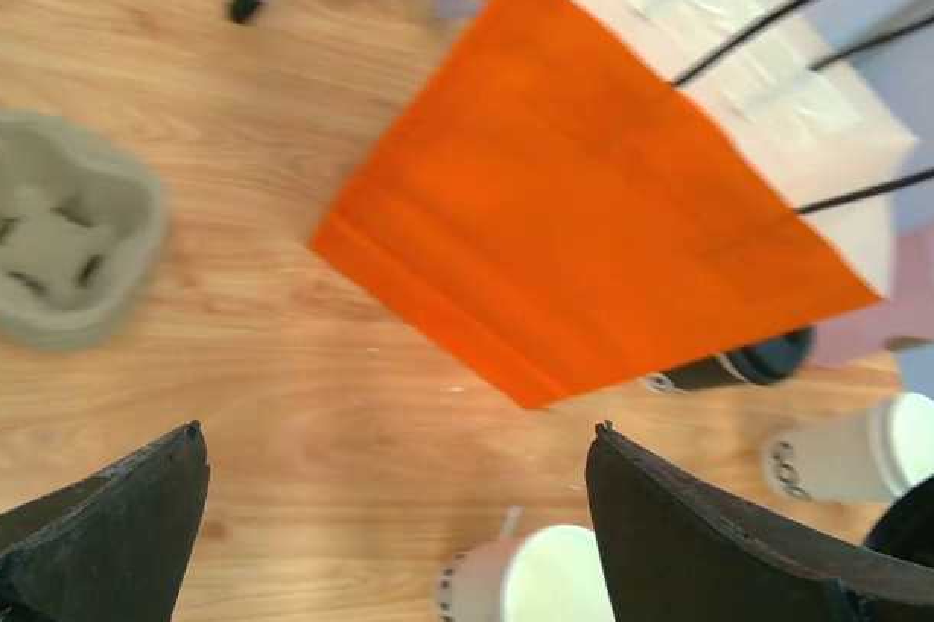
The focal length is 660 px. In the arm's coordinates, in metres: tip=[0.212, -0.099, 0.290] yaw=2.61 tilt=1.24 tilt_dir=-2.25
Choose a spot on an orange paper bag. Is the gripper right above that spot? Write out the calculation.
Orange paper bag: pixel (572, 218)
Spot straight below the gripper: (204, 525)
Offset right in the picture ≈ 0.136 m
Offset up in the picture ≈ 0.143 m
Picture right, in the arm's axes = (cos(yaw), sin(yaw)) = (cos(2.61), sin(2.61)) = (-0.862, 0.507)
Picture up, in the arm's axes = (-sin(yaw), cos(yaw)) = (-0.507, -0.862)
Move = offset right × picture right + offset up × picture up = 0.136 × (-0.862, 0.507) + 0.143 × (-0.507, -0.862) = (-0.190, -0.054) m
Goal = tip + move = (0.212, -0.099) + (-0.190, -0.054) = (0.022, -0.153) m
Length of the move = √((-0.190)² + (-0.054)²) = 0.198 m
Lined up (within 0.02 m)? 0.198 ≥ 0.02, so no
